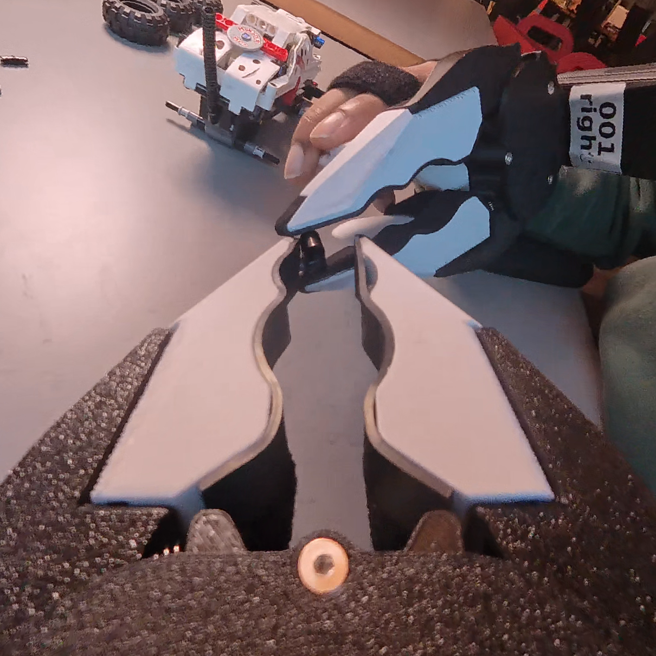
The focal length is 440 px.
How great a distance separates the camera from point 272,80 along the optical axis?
0.275 m

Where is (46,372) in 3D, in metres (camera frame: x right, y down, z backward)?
(-0.114, 0.017, -0.182)

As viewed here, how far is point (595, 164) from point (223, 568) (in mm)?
230

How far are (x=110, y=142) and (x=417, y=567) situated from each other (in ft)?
1.037

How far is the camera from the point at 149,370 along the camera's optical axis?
8.7 cm

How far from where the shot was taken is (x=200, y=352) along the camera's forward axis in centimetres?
9.0

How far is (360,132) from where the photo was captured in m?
0.155

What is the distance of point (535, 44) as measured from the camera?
1.217 m

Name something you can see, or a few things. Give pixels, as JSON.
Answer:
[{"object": "small black pin", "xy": [310, 252]}]

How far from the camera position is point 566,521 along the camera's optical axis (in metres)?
0.063

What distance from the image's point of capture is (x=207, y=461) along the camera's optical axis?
7.1 cm

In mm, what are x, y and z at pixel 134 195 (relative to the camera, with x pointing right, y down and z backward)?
(-117, -81, -261)

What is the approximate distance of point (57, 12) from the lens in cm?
36.1

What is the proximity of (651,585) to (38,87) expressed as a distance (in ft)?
1.276

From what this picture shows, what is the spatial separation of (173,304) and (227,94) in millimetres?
147
